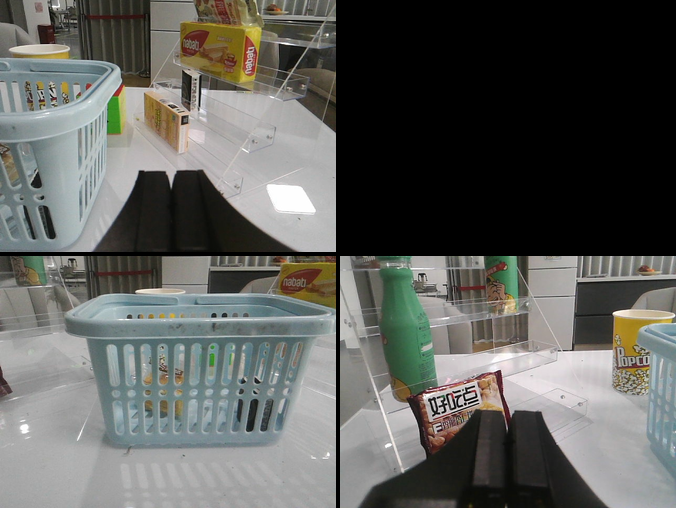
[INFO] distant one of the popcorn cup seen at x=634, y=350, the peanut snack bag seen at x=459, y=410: the popcorn cup
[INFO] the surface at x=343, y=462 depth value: 40.5 centimetres
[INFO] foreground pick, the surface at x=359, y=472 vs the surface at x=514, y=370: the surface at x=359, y=472
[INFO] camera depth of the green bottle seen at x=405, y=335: 33.6 centimetres
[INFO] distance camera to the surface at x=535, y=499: 7.0 centimetres
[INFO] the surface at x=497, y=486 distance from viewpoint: 6.9 centimetres
